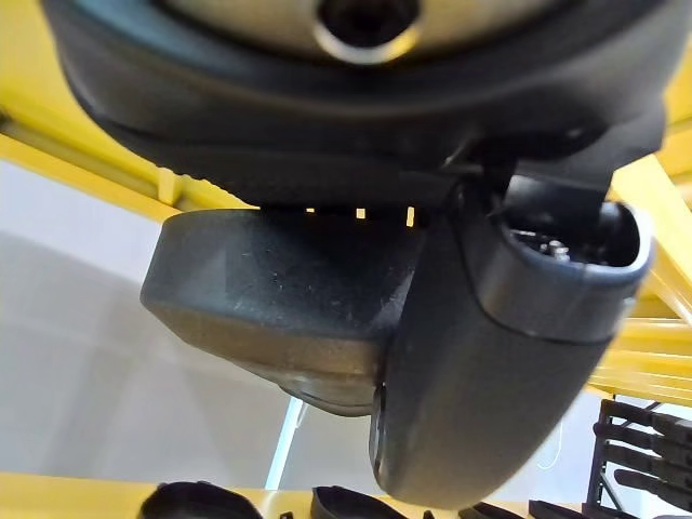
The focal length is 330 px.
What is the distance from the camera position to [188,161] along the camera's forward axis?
6.8 cm

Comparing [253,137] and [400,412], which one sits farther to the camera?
[400,412]

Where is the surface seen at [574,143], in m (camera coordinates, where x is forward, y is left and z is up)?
(0.059, -0.038, 0.023)

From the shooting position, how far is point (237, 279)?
0.298 feet

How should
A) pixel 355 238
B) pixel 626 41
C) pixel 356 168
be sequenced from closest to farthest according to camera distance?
pixel 626 41, pixel 356 168, pixel 355 238

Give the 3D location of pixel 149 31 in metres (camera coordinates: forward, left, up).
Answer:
(0.047, 0.031, 0.035)

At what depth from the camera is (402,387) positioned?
8.1 centimetres

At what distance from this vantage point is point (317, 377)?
0.304ft

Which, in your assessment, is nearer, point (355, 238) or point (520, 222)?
point (520, 222)

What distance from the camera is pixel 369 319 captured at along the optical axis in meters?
0.08

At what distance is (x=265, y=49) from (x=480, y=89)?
3.4 cm

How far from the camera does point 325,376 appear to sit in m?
0.09

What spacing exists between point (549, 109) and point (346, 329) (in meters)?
0.06

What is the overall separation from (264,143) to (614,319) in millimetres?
75

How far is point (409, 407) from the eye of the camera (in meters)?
0.08

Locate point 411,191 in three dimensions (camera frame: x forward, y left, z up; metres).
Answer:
(0.071, -0.011, 0.017)

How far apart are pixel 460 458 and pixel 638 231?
0.216 ft

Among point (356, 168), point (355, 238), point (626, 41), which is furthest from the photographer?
point (355, 238)

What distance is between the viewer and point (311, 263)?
0.09m

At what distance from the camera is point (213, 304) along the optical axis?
0.09m

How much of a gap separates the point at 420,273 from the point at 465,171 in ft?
0.08

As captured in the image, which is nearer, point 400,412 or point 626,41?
point 626,41

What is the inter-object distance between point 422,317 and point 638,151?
0.05 meters
